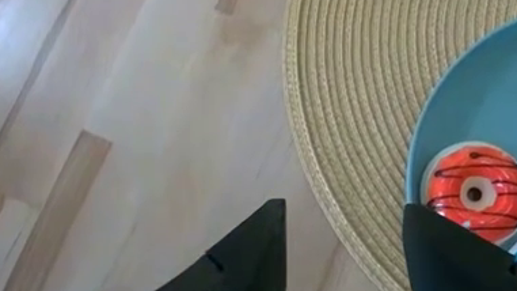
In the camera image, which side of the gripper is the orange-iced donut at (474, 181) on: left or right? right
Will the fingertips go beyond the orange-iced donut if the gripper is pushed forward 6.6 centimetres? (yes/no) no
